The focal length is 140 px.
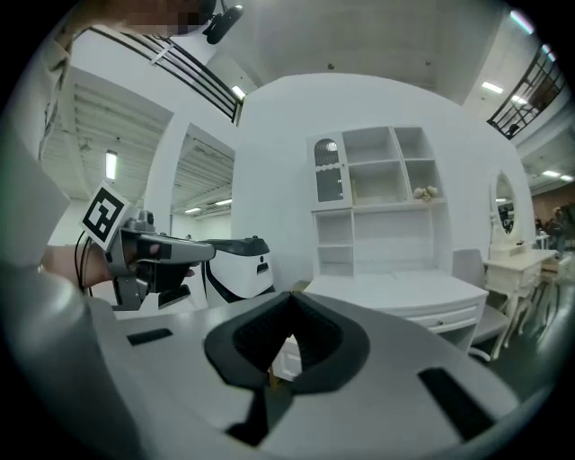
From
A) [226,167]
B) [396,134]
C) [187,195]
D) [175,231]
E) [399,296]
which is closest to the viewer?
[399,296]

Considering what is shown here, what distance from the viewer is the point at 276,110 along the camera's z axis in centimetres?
146.1

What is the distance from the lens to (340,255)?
1.074m

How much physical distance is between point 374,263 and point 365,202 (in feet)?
1.611

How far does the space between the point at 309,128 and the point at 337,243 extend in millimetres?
1204

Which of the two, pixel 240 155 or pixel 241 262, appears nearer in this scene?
pixel 241 262

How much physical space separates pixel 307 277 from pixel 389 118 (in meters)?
1.709

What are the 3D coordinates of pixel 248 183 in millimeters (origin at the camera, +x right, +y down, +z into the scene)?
(-511, -553, 1558)

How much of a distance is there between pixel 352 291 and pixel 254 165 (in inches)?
63.13

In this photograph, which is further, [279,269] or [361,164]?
[279,269]

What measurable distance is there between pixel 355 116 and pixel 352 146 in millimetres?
408

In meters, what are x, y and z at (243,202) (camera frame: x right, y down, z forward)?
(-0.562, -0.324, 1.571)

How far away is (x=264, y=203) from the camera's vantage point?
143.1cm

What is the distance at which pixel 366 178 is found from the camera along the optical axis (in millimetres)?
1003

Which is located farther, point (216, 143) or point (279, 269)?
point (216, 143)

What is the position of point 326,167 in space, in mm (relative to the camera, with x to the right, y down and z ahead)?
(256, -445, 911)

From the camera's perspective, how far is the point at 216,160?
2.193m

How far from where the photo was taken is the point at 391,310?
440 mm

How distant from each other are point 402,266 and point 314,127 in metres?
1.536

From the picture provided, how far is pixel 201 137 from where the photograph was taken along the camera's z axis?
132.3 centimetres

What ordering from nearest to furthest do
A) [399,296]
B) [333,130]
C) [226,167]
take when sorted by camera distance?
[399,296], [333,130], [226,167]

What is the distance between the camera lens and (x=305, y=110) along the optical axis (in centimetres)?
127.7

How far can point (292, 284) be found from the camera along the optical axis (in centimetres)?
124.2
